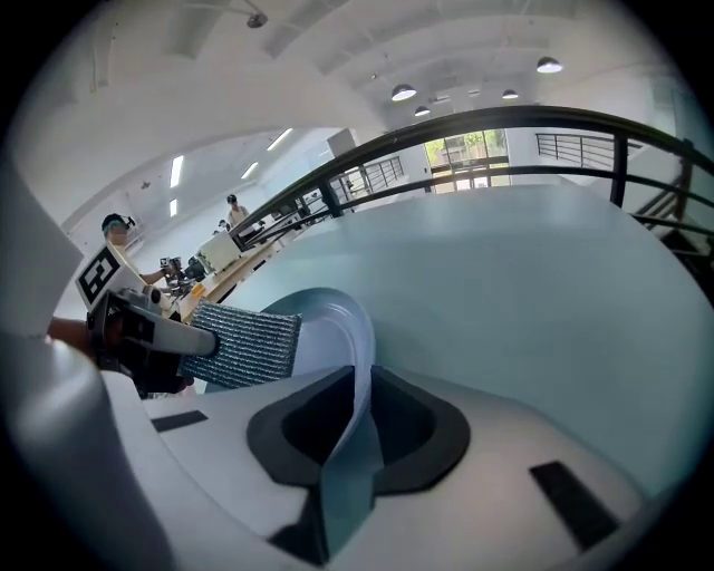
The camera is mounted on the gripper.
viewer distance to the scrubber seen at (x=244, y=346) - 6in
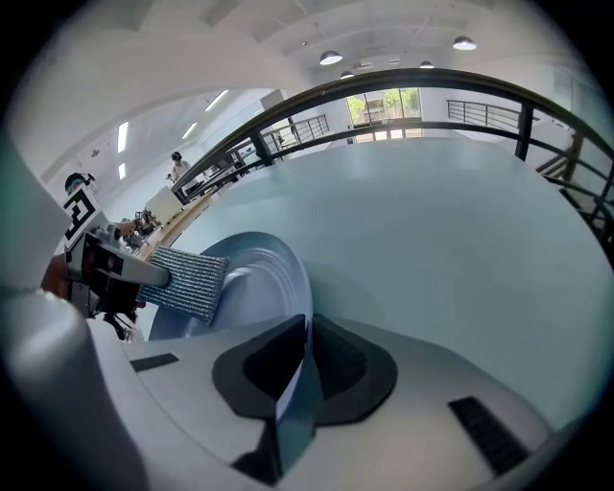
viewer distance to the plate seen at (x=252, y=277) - 7in
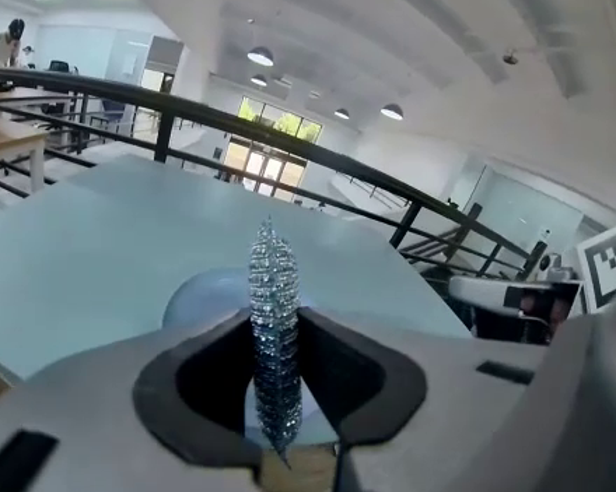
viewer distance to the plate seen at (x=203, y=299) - 12in
